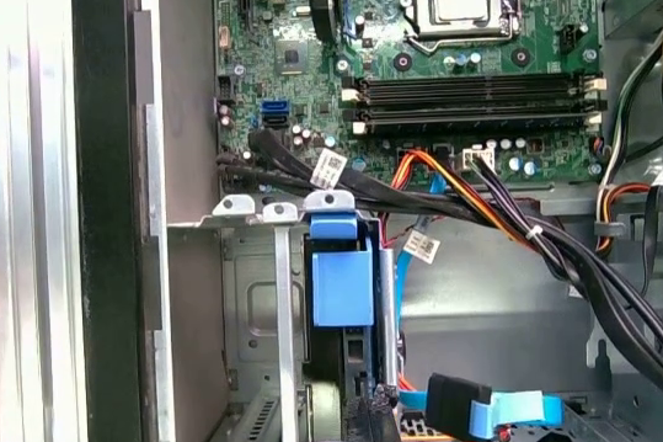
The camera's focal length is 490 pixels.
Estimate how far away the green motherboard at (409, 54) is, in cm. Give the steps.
Physical size ≈ 24.1 cm
Endpoints: (218, 54), (598, 54)
Size in pixels = 598 − 218 = 380 px
Distance = focal length × physical size / size in pixels = 490 × 24.1 / 380 = 31.1 cm
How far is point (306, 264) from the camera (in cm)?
17.6
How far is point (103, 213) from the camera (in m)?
0.156
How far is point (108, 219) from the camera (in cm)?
15.6
